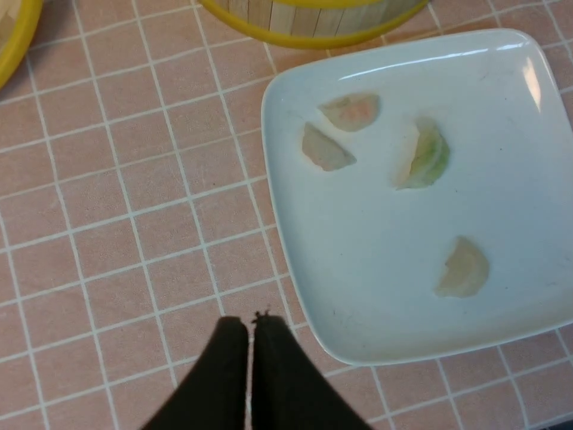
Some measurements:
Width-wise, the small whitish dumpling located at x=329, y=156 comes in at 2.3cm.
At full length, the small whitish dumpling located at x=329, y=156 measures close to 3.9cm.
